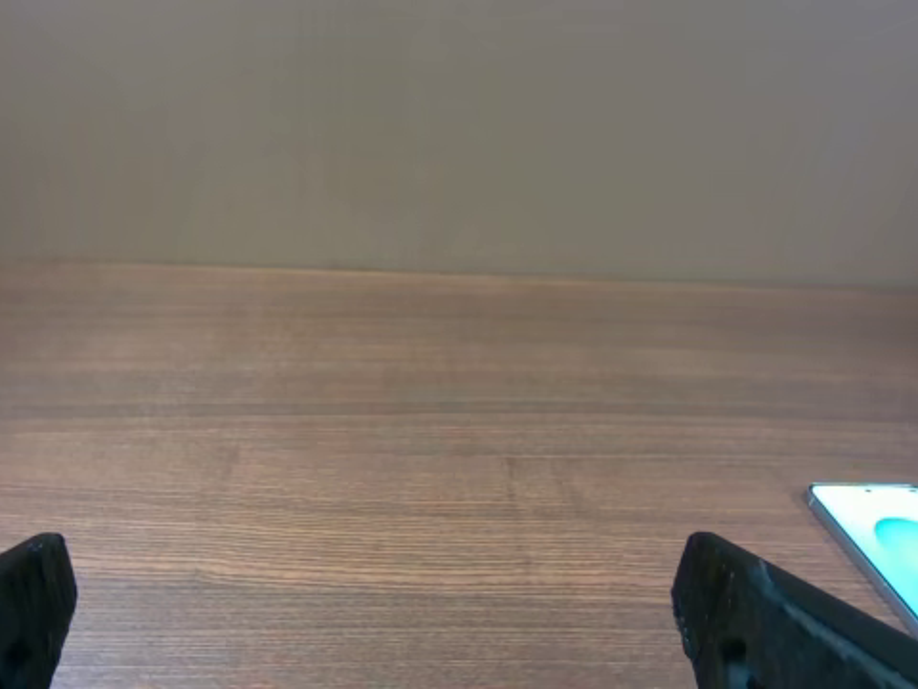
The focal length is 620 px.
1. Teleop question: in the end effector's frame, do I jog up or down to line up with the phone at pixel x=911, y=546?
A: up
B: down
B
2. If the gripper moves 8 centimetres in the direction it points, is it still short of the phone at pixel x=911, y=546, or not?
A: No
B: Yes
B
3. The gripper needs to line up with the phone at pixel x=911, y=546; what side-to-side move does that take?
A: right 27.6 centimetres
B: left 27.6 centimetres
A
